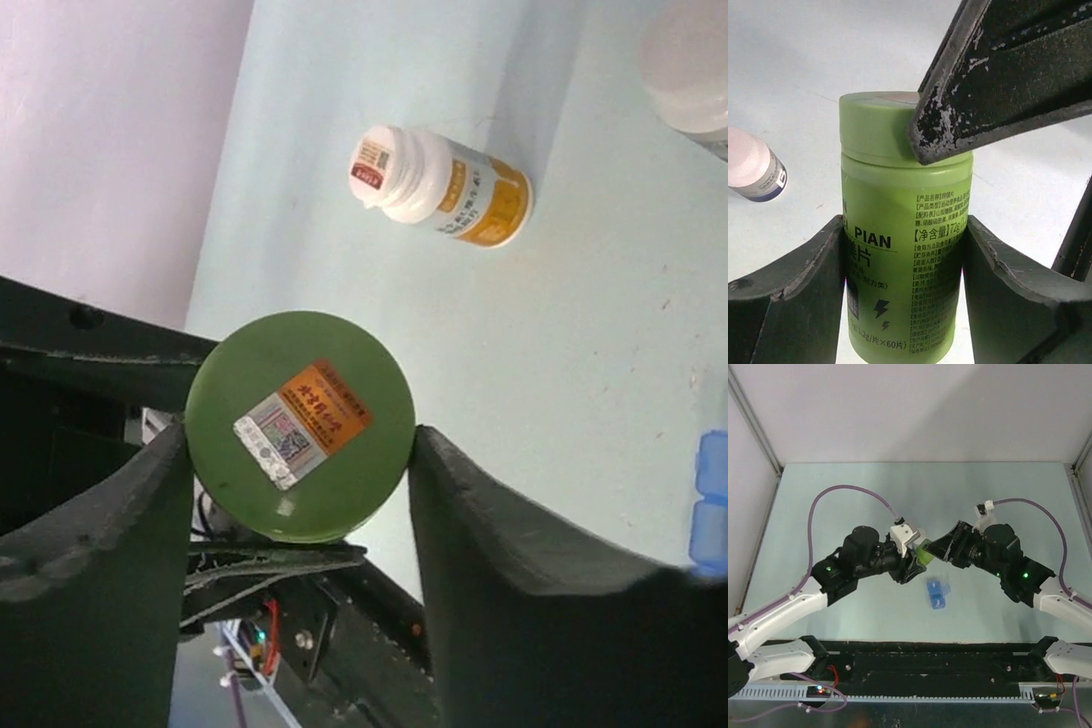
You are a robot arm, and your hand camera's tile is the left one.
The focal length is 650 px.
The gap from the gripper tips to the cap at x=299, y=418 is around 1 in.
